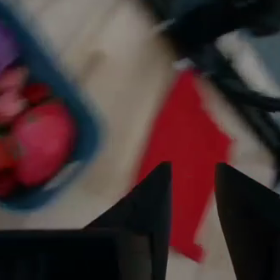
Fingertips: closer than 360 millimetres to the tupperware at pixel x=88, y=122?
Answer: Yes.
